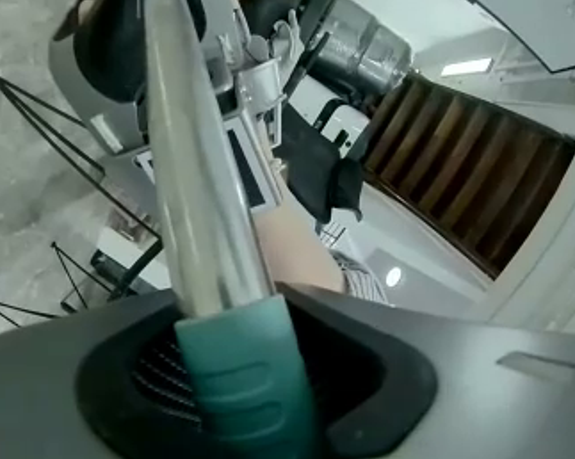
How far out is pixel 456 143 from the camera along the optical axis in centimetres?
237.3

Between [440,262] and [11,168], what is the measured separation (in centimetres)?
239.9

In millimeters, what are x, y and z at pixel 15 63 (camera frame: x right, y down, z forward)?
(-661, -360, 364)

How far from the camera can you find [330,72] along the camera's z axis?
2065 millimetres

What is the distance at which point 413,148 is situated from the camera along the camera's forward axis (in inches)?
109.90

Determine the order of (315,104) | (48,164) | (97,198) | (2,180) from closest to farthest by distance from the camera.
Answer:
(2,180) → (48,164) → (97,198) → (315,104)

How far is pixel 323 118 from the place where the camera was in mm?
2043

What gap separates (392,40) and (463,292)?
83.01 inches

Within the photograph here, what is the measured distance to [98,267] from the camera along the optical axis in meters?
1.748

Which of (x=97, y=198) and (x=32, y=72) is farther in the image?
(x=97, y=198)

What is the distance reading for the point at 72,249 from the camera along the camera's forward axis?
1.275 m

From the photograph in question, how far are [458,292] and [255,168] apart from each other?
232.2 centimetres

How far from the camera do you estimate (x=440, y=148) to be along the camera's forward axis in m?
2.564

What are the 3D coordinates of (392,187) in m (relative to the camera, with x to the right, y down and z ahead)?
(1.140, -0.414, 2.845)

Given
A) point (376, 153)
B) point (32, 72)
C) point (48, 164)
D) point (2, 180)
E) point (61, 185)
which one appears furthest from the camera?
point (376, 153)

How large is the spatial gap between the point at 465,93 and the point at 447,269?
177.8 cm

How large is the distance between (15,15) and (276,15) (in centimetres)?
77.5

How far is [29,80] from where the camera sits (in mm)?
440

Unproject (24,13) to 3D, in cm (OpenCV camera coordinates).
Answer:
(-59.3, -44.7, 29.4)

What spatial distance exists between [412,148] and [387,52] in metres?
1.189

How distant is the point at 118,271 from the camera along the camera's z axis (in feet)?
5.789

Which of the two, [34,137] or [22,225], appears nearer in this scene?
[34,137]

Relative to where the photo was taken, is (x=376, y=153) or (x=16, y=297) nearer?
(x=16, y=297)
